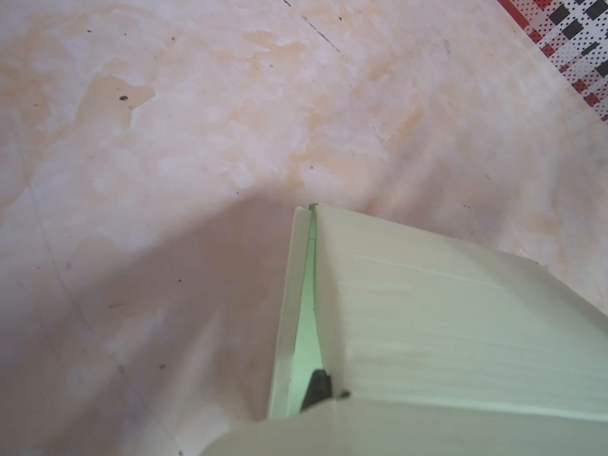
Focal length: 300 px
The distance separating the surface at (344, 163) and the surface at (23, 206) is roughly 0.176 metres.
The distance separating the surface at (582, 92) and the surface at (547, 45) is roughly 0.099 metres.
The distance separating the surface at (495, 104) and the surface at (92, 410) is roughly 0.409 metres.
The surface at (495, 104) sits 0.317 metres from the camera.
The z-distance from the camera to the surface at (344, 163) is 0.218 metres.
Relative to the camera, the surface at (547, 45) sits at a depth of 0.451 metres.
